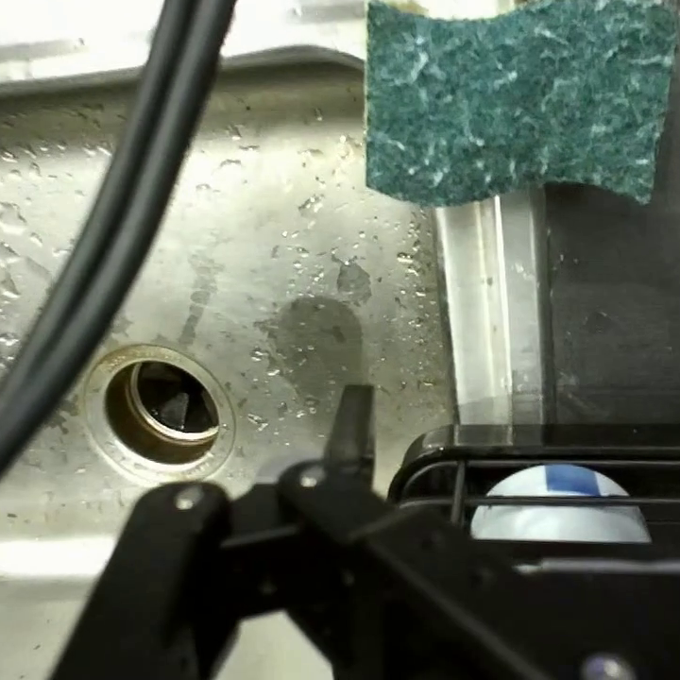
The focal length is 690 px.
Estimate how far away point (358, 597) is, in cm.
9.7
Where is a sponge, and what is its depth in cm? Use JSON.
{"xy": [517, 99], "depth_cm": 24.4}
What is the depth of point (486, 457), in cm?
27.3
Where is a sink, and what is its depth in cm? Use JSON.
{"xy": [285, 255], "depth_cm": 45.3}
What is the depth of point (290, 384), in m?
0.491
